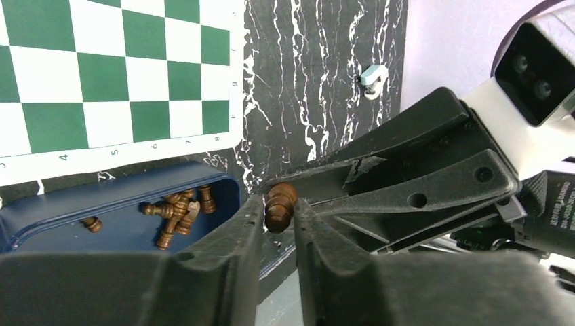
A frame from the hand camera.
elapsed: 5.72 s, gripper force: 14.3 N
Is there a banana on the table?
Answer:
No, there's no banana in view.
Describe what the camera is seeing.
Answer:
A robot arm with a black gripper reaches over a dark marbled table, with a green-and-white checkered board and a blue tray of brown chess pieces beside it.
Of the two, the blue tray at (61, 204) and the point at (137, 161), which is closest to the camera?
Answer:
the blue tray at (61, 204)
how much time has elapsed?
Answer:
5.72 s
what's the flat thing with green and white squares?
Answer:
A chessboard
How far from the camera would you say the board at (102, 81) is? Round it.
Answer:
24 cm
